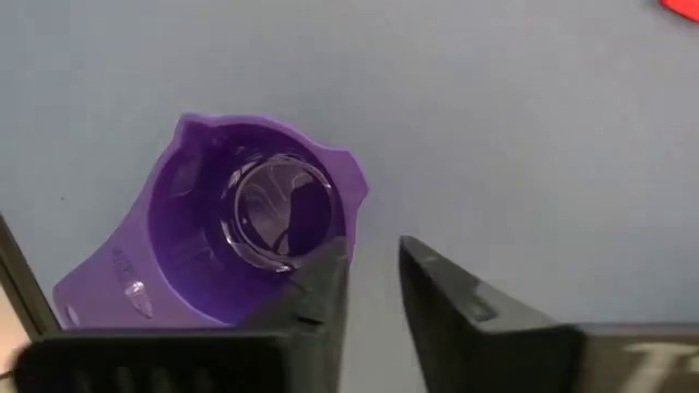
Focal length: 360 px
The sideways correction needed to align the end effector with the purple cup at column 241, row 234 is 6 cm left.
